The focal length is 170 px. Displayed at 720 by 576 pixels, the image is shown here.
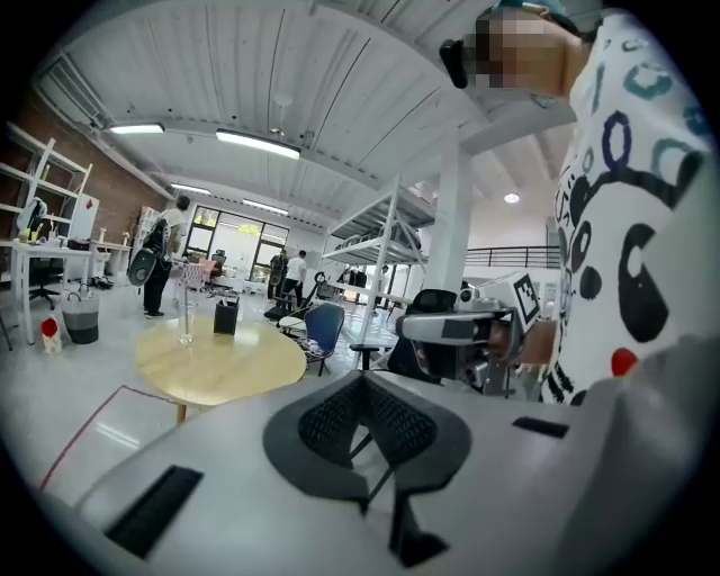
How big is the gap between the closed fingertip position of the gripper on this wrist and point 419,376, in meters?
1.251

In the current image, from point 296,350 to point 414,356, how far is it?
2.826 feet

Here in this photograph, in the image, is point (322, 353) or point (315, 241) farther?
point (315, 241)

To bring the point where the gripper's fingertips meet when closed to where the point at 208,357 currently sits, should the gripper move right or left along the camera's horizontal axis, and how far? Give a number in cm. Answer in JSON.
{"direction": "left", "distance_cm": 49.5}

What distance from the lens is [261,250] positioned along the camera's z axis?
509.1 centimetres

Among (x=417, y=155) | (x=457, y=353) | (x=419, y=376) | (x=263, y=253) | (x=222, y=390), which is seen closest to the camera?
(x=457, y=353)

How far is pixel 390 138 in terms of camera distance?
176.9 cm

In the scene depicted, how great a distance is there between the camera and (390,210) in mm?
1299

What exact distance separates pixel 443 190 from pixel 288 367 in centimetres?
182.6

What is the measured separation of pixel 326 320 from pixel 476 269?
7.103 meters

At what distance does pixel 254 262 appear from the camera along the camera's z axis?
16.675ft

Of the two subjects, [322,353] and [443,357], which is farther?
[322,353]

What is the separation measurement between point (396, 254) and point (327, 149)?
2046mm

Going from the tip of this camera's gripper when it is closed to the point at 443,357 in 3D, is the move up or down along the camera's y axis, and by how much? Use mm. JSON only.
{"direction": "down", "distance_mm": 39}

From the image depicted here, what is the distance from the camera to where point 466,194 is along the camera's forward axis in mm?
1346

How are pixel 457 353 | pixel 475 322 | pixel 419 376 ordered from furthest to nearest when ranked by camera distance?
pixel 419 376
pixel 457 353
pixel 475 322

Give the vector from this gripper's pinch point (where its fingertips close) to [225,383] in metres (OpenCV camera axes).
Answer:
(-0.372, 0.205, 0.240)

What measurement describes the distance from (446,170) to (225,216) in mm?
6310

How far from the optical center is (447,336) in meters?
0.158

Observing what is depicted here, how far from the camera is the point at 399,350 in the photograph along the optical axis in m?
1.268

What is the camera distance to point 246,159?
2485mm

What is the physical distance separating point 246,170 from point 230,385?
14.298 ft

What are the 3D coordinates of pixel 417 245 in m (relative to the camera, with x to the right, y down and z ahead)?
(0.551, -0.400, 1.568)

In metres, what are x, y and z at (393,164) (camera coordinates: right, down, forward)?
(0.500, -1.896, 2.272)

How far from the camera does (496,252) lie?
600.8 centimetres

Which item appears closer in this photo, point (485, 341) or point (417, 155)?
point (485, 341)

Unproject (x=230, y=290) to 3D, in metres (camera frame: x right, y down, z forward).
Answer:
(-4.232, 0.117, 4.716)
